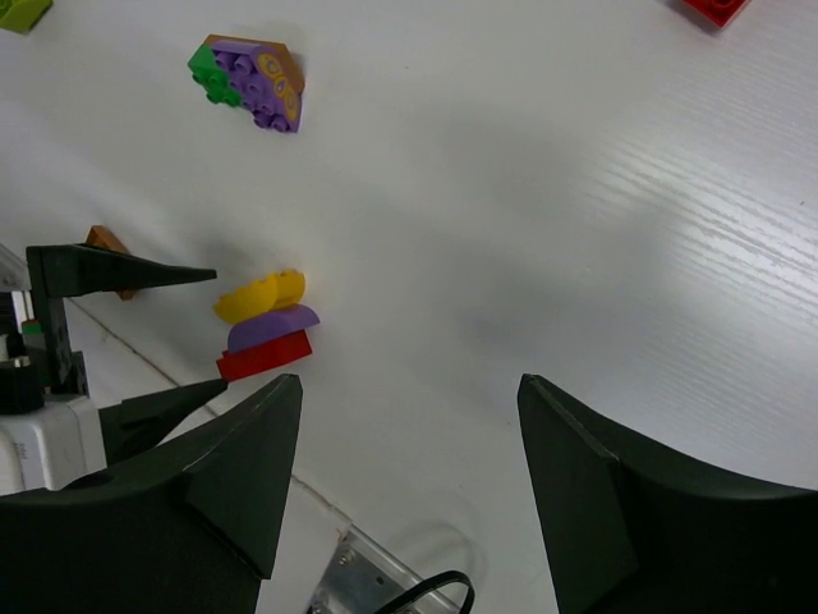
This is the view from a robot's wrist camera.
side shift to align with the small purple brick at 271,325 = 9.6cm to the left.
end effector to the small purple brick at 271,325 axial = 13.9cm.
